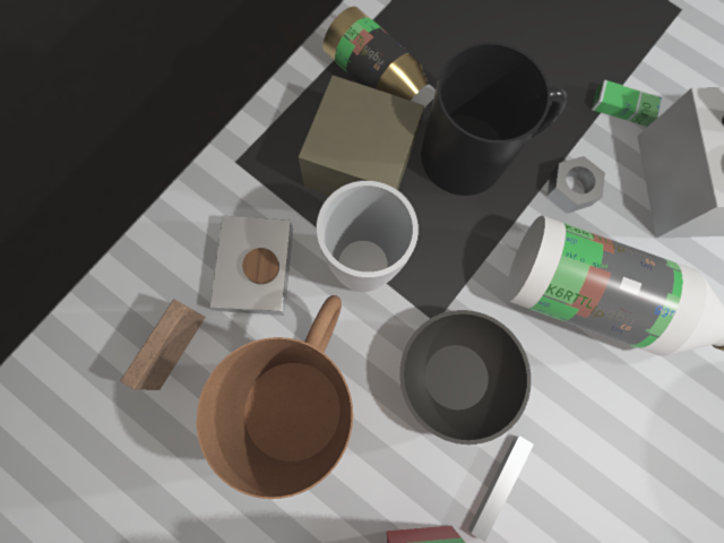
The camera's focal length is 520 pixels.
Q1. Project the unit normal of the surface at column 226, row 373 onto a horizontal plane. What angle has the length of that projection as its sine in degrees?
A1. 86

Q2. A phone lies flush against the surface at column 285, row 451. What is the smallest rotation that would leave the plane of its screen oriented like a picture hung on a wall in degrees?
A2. 90

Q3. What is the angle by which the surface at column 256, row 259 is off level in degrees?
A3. 0

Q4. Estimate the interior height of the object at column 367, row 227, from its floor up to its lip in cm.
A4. 9.2

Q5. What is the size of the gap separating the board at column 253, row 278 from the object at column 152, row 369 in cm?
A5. 0.9

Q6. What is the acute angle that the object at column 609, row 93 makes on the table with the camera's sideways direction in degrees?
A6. 18

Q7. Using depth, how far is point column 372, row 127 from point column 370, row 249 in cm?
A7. 9.6

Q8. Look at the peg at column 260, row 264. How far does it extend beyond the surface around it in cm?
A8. 0.8

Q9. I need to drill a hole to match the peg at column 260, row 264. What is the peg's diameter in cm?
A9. 2.7

